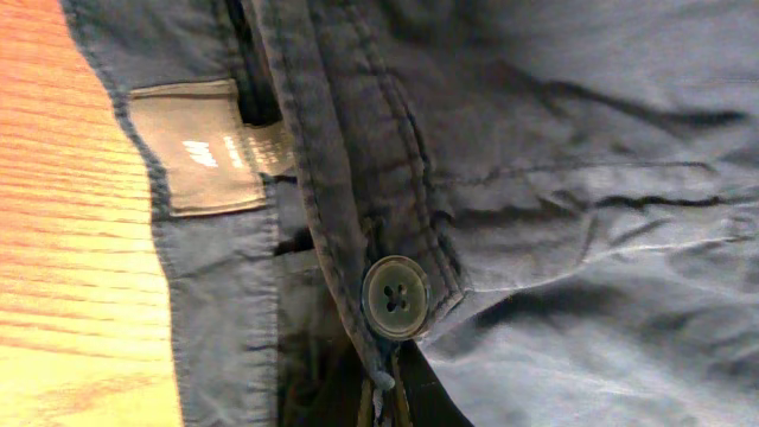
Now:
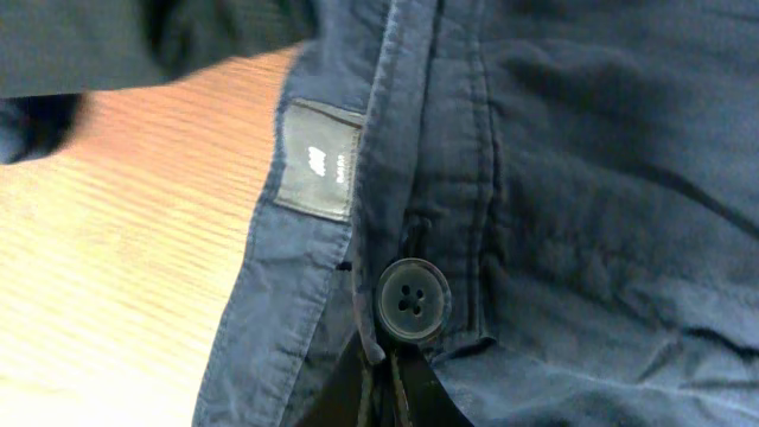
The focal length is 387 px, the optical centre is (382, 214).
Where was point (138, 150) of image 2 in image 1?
out of view
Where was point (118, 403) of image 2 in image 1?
out of view
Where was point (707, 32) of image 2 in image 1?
out of view
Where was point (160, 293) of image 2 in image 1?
out of view
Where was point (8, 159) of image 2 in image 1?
out of view
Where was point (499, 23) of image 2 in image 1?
out of view
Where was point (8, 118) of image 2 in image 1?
out of view
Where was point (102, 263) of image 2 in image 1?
out of view
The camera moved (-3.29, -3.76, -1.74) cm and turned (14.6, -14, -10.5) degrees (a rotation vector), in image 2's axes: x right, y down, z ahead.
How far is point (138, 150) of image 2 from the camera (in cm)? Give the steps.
Same point in image 1: out of view, so can't triangulate
Depth by eye ≈ 15.9 cm
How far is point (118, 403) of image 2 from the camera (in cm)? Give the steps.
Same point in image 1: out of view, so can't triangulate
Depth by eye ≈ 17.6 cm
